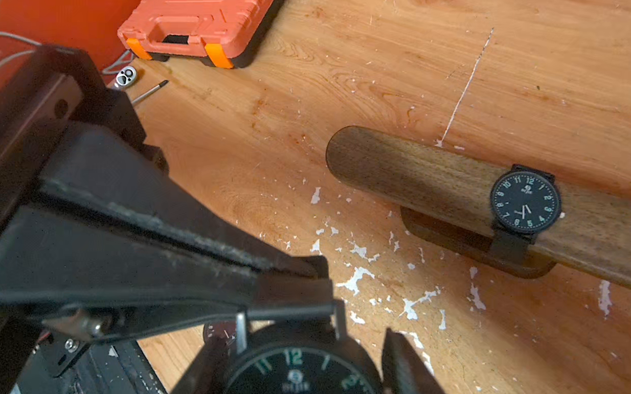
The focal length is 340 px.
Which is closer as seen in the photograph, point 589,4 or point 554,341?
point 554,341

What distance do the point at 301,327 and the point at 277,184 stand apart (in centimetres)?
29.7

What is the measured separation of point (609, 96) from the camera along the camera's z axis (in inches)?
12.09

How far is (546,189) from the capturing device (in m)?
0.221

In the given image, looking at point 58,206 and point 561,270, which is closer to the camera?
point 58,206

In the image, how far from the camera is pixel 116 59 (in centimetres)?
55.4

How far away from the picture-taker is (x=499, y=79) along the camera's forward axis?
34.5 cm

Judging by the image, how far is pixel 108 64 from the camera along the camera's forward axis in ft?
1.798

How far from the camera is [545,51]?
34.4 cm

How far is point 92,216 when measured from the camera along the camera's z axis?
91 millimetres

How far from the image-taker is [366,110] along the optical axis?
37.4cm

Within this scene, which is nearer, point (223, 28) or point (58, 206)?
point (58, 206)

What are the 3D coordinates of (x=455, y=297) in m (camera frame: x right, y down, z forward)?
(0.109, 0.071, 0.282)

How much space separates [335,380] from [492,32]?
1.345 ft

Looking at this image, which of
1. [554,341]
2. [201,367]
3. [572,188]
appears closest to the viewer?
[201,367]

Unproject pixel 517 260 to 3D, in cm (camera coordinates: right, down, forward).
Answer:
(13.1, 3.7, 23.2)

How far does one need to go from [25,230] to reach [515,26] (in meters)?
0.446

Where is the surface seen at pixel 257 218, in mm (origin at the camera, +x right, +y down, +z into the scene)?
(-61, 19, 362)

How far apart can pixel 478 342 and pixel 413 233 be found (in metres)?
0.086

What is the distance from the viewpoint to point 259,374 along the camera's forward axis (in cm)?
7.4

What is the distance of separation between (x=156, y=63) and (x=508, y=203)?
0.531 metres

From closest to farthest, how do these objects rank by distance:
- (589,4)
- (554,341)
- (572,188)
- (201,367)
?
(201,367)
(572,188)
(554,341)
(589,4)

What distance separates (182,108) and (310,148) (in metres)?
0.209
